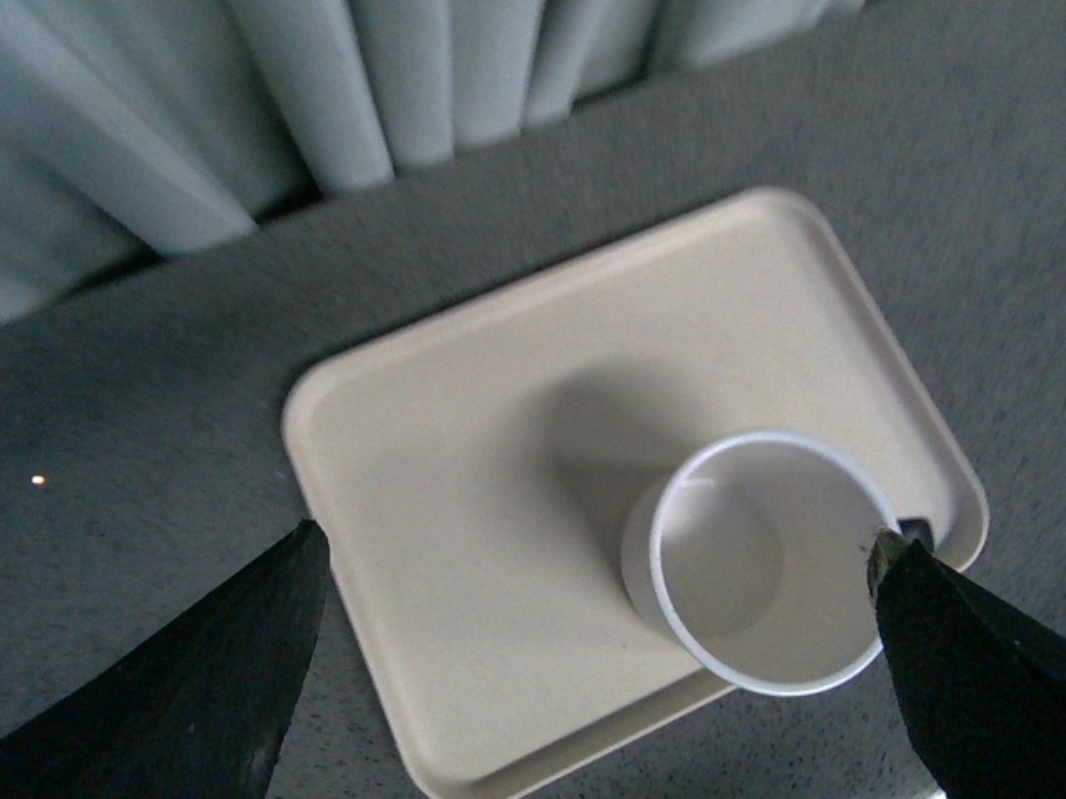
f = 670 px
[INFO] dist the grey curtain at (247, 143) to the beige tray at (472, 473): 20.2 cm
